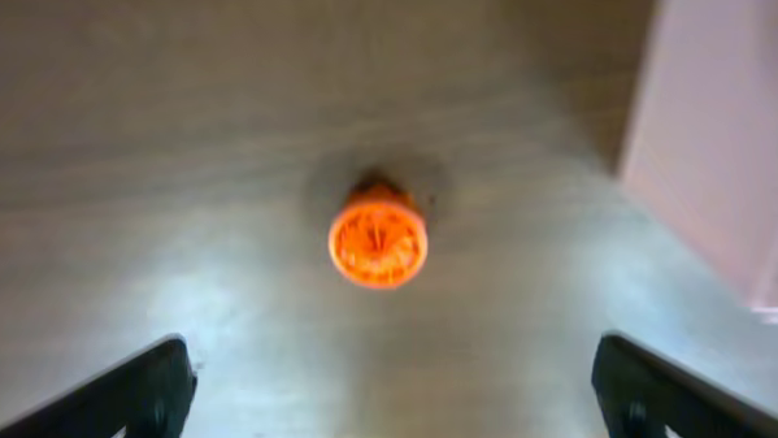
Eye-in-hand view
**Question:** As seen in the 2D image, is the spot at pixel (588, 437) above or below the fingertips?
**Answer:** Below.

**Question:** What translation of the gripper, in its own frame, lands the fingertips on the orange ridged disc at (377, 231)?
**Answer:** Left 1.0 cm, down 3.4 cm, forward 11.8 cm.

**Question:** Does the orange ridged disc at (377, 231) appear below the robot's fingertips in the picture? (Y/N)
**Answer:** N.

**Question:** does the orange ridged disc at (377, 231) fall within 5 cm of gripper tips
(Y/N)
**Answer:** N.

